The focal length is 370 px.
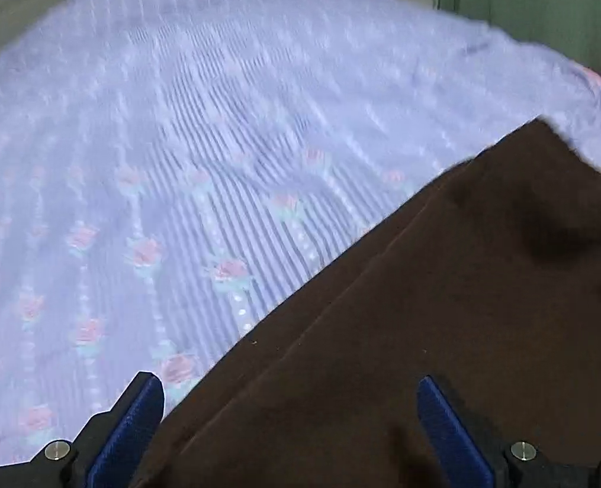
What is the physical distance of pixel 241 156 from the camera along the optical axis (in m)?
0.320

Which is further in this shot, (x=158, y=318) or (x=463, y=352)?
(x=158, y=318)

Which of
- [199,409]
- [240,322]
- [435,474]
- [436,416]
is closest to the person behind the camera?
[436,416]

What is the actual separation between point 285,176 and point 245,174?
3.4 cm

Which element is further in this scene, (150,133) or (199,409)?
(150,133)

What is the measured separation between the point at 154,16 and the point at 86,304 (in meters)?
0.922

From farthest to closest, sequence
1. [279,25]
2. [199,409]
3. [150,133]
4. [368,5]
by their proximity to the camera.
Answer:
1. [368,5]
2. [279,25]
3. [150,133]
4. [199,409]

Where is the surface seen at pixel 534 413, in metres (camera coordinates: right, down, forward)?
(0.123, 0.084, 0.146)

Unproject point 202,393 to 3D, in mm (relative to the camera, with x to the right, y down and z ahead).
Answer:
(-49, 74, 167)

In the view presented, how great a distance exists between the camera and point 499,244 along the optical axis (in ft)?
0.708

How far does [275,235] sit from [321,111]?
18.6 cm

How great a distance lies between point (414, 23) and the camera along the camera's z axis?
633 mm

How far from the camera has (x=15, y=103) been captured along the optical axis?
19.93 inches

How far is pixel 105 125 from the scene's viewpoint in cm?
38.1

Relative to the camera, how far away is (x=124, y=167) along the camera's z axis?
31.9cm

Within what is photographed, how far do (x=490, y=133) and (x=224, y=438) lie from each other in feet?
1.303

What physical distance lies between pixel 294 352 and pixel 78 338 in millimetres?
150

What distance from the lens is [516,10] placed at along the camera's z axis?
118.0 centimetres

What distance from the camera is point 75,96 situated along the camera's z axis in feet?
1.515

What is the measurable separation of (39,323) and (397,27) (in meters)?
0.724

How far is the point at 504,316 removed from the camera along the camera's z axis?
0.184 m

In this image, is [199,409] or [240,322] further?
[240,322]

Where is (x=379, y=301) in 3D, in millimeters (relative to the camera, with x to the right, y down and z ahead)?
(41, 30, 186)
